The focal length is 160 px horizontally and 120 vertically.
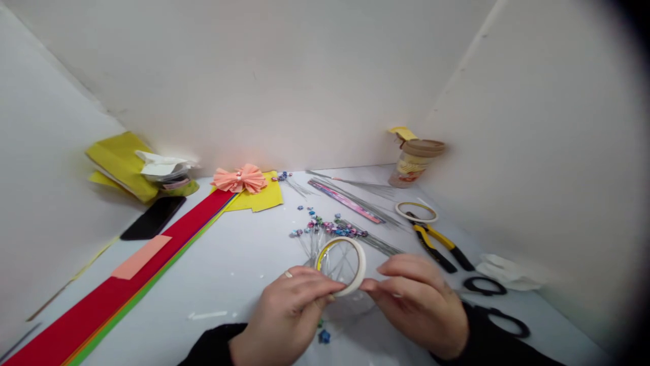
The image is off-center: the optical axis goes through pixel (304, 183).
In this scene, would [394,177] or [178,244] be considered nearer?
[178,244]

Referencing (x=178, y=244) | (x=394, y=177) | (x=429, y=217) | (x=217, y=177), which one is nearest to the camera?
(x=178, y=244)

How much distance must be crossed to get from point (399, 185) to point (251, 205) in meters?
0.440

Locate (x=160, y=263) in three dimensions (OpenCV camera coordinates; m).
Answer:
(-0.274, 0.203, 0.304)

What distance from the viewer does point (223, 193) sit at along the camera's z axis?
18.44 inches

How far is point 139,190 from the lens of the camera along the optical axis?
400 millimetres

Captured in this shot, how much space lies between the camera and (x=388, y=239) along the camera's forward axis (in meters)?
0.345

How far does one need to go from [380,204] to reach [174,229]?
0.511 metres

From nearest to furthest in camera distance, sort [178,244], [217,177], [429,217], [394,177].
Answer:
[178,244], [429,217], [217,177], [394,177]

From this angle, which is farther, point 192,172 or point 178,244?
point 192,172

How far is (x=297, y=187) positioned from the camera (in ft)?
1.634

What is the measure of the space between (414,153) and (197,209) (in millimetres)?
582

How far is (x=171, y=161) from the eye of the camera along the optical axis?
0.468 m

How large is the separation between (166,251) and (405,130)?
689mm

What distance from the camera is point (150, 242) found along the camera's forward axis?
1.101 feet

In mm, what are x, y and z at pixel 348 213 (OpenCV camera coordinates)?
(110, 100, 402)

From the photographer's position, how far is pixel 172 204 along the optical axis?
1.627ft

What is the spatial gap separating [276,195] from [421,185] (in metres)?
0.432

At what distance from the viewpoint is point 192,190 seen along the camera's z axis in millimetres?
496

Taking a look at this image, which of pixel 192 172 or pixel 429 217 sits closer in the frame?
pixel 429 217

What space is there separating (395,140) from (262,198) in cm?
45.5

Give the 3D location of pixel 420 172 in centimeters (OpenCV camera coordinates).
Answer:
(31.4, -3.7, 43.2)

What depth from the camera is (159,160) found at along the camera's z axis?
1.522 feet
